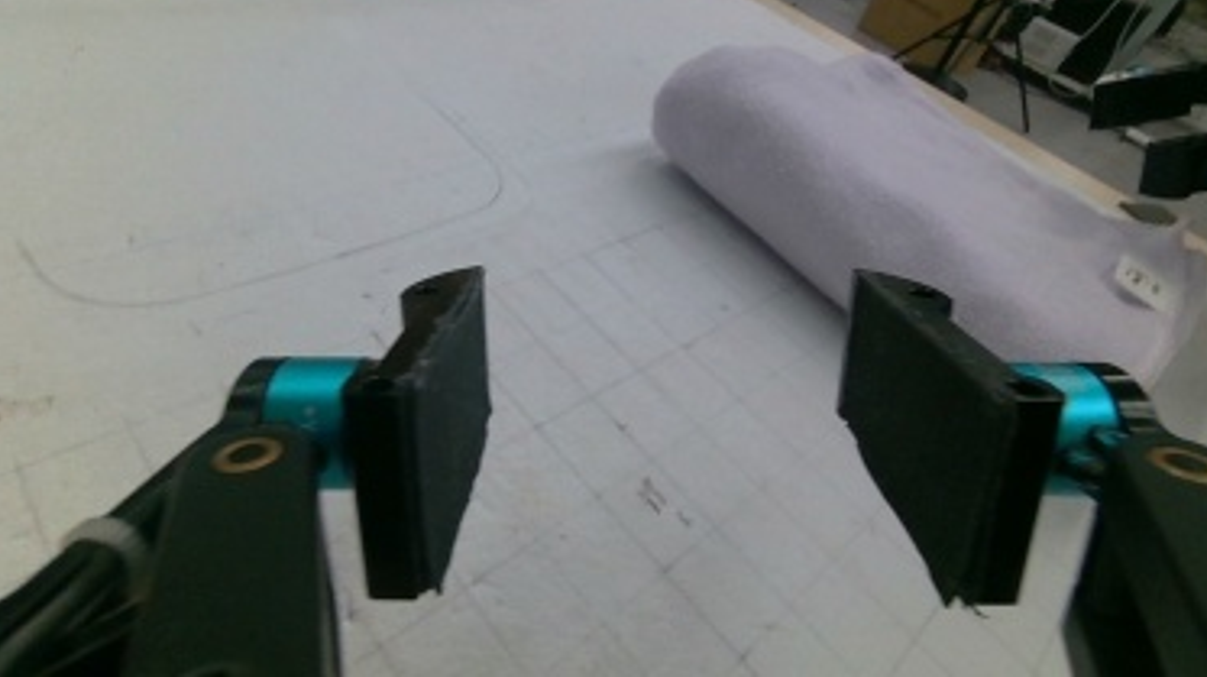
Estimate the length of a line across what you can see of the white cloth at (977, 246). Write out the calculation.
True size ≈ 18.7 cm
Edges: (675, 78), (1170, 353)
Apparent size = √((1170 - 675)² + (353 - 78)²) = 566 px
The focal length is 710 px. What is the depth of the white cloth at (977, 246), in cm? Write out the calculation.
Distance = focal length × true size / apparent size = 710 × 18.7 / 566 = 23.5 cm
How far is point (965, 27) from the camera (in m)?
2.486
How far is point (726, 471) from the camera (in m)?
0.188
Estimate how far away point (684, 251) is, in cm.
25.9
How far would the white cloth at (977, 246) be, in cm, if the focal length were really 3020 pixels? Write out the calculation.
Distance = focal length × true size / apparent size = 3020 × 18.7 / 566 = 99.8 cm
